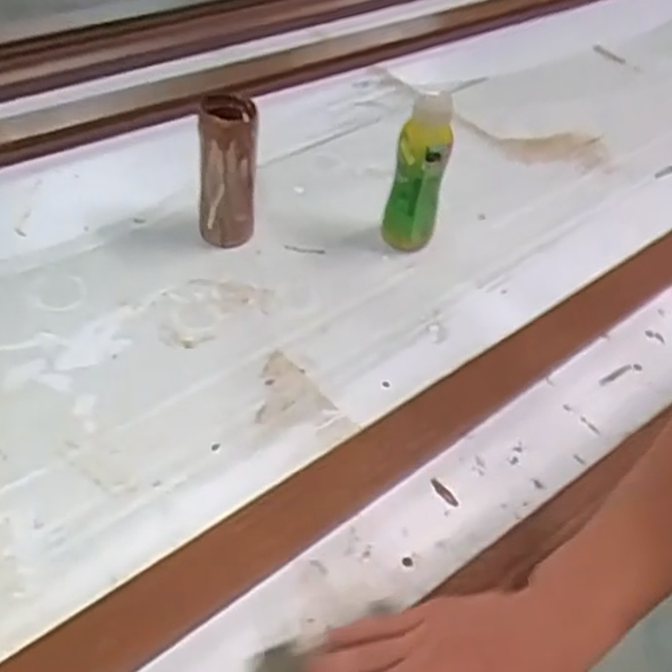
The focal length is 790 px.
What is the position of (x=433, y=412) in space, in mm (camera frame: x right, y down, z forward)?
(91, 71, 739)

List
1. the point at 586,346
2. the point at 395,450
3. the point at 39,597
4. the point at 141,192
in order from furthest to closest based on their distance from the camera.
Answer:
the point at 141,192, the point at 586,346, the point at 395,450, the point at 39,597

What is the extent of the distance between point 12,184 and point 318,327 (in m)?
0.41

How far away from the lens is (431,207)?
884 millimetres

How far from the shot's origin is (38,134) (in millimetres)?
985

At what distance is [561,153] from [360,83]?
1.070ft

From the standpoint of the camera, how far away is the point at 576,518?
555mm

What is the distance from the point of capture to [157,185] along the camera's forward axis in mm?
1025

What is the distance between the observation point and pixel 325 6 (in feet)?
4.76

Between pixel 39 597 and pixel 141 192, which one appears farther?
pixel 141 192

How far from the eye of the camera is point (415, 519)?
65.6 cm

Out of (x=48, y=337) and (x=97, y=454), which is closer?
(x=97, y=454)

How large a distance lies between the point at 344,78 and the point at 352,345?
608mm

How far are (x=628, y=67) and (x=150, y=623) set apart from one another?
1339mm

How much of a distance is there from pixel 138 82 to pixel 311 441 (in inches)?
26.88

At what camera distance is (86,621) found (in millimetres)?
544

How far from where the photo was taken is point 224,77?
116.9 cm

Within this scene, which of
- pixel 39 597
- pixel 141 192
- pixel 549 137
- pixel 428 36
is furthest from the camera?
pixel 428 36

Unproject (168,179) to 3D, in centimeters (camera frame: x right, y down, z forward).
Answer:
(-22.0, -20.6, 103.1)

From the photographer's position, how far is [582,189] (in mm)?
1097

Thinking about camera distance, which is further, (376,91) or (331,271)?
(376,91)

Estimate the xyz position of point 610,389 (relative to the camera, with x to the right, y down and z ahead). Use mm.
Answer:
(273, 53, 795)

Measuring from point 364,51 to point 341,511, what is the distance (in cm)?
89.1
